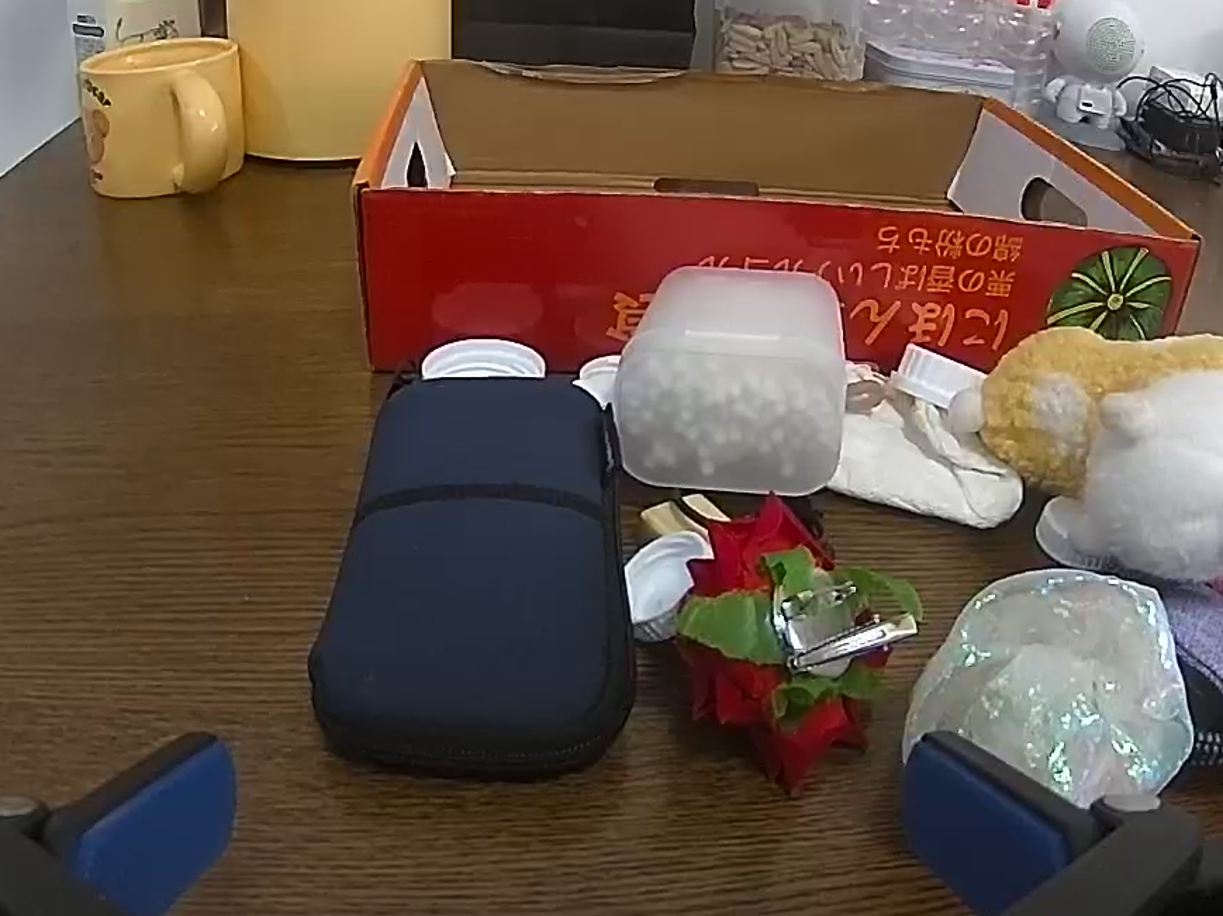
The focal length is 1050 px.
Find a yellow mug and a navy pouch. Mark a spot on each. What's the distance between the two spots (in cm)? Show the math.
Yellow mug: pixel (159, 104), depth ≈ 51.1 cm
Navy pouch: pixel (473, 645), depth ≈ 22.7 cm
Difference in the image plane ≈ 31.3 cm
Depth difference = 51.1 - 22.7 = 28.4 cm
Distance = √(difference in the image plane² + depth difference²) = √(31.3² + 28.4²) = 42.3 cm
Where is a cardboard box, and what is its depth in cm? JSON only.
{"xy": [527, 206], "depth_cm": 34.0}
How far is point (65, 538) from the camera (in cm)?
28.9
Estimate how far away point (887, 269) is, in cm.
35.8
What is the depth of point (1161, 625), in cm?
18.2
